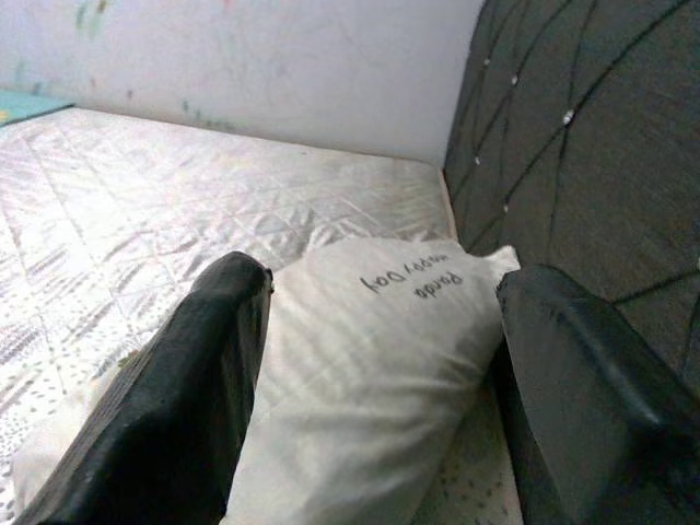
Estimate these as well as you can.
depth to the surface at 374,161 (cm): 139
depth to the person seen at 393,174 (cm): Person not visible
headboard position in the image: 591,153
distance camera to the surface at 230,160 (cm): 126
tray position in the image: Not visible
